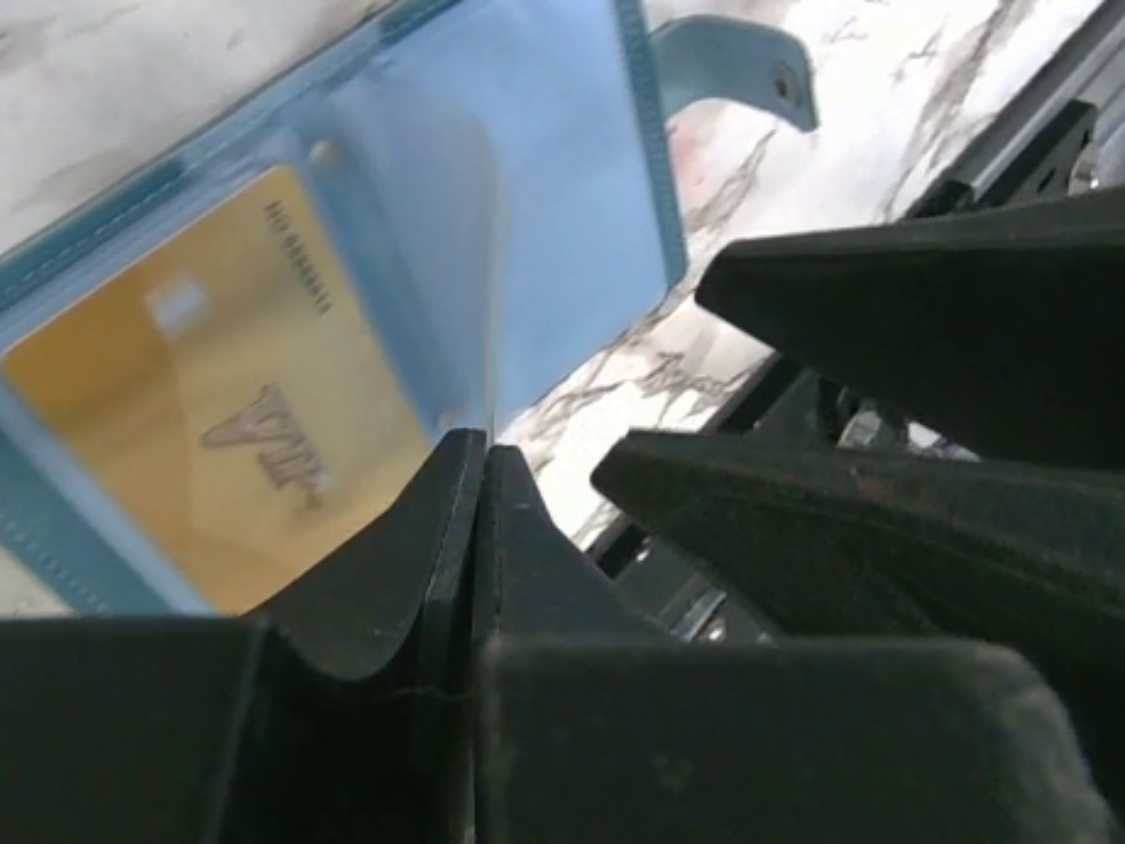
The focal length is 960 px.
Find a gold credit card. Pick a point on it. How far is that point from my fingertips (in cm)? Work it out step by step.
Where the fingertips would meet: at (476, 468), depth ≈ 14.9 cm
Gold credit card: at (221, 382), depth ≈ 16.5 cm
Forward = object depth − fingertip depth = 16.5 − 14.9 = 1.6 cm
Right of the fingertips ≈ -4.5 cm
Down from the fingertips ≈ -1.3 cm
Straight-line distance = √(forward² + right² + down²) = √(1.6² + (-4.5)² + (-1.3)²) = 4.9 cm
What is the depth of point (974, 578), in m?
0.105
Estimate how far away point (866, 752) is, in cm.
3.0
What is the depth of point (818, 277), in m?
0.152
